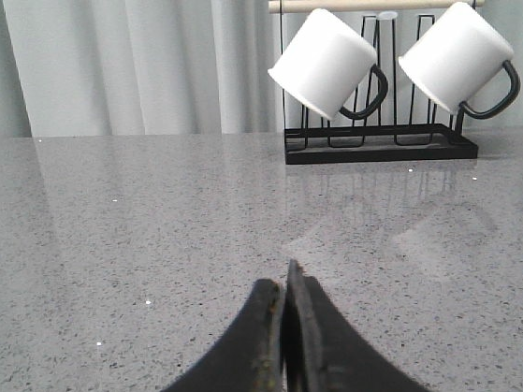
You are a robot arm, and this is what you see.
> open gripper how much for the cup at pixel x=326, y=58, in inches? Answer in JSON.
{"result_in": 3.5}
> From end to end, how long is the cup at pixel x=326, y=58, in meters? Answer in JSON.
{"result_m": 0.125}
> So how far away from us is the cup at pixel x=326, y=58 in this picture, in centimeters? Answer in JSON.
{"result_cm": 47.6}
